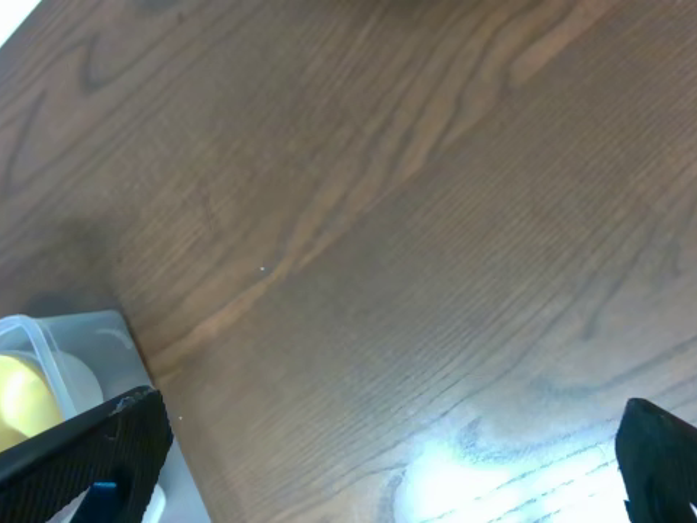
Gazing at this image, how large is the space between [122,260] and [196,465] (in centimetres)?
19.6

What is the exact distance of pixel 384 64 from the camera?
1.196ft

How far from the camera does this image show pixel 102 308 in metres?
0.451

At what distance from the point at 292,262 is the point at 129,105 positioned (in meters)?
0.204

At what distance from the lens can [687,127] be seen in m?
0.307

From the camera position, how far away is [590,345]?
0.333m

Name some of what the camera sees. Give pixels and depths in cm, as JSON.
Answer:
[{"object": "container", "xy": [64, 363], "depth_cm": 37.4}]

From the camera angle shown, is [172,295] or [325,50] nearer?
[325,50]

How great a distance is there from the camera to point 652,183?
31.5 cm

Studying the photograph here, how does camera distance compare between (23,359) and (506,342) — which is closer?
(506,342)

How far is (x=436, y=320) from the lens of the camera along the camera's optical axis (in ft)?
1.196

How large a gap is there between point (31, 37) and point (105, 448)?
507mm

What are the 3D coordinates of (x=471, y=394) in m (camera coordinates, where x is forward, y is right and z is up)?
(0.360, 0.096, -0.103)

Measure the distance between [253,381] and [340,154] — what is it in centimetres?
20.5

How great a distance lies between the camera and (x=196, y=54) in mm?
409

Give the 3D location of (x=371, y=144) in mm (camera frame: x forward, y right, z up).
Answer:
(371, 18, 92)

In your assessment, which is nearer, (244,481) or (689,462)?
(689,462)

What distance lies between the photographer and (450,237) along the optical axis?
0.358m
